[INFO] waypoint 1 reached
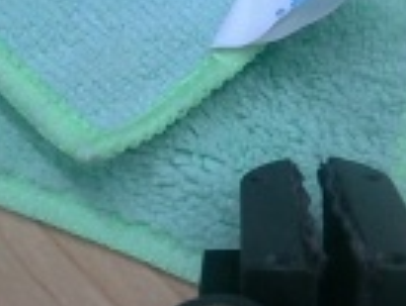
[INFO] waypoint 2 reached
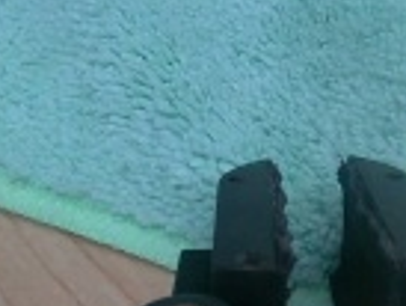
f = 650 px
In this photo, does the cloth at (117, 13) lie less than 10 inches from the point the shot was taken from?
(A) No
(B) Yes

B

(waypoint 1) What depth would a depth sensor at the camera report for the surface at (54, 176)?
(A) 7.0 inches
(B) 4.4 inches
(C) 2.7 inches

B

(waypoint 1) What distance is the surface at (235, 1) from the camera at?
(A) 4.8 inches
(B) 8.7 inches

A

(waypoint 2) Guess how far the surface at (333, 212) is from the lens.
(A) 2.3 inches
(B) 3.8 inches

B

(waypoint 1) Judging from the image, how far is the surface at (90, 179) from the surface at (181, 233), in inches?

0.8 inches.

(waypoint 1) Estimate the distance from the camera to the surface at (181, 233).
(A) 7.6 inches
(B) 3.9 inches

B

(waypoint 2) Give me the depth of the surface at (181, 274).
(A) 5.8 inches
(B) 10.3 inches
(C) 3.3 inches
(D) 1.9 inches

C

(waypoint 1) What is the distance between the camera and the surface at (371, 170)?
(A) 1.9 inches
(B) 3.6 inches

B

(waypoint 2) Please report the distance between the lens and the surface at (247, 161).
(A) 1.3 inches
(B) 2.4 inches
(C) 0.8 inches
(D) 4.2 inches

D

